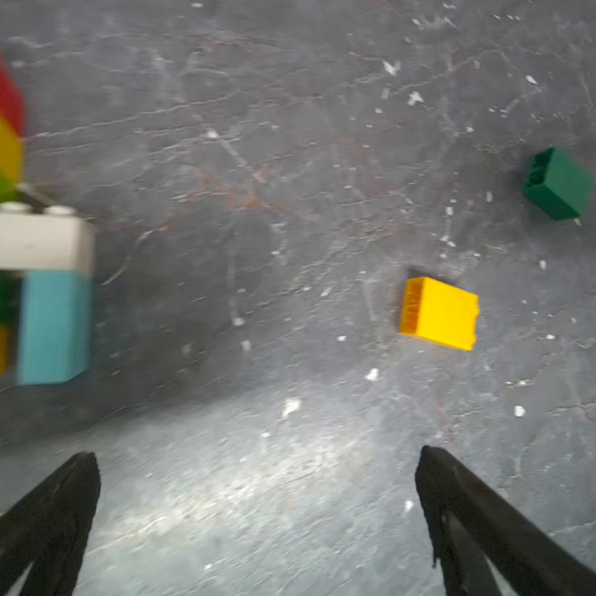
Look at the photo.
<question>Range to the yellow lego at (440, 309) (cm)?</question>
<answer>19 cm</answer>
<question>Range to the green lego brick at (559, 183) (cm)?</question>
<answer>23 cm</answer>
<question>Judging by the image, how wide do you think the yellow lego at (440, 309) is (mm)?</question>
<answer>45 mm</answer>
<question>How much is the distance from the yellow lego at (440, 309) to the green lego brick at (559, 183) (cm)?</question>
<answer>13 cm</answer>
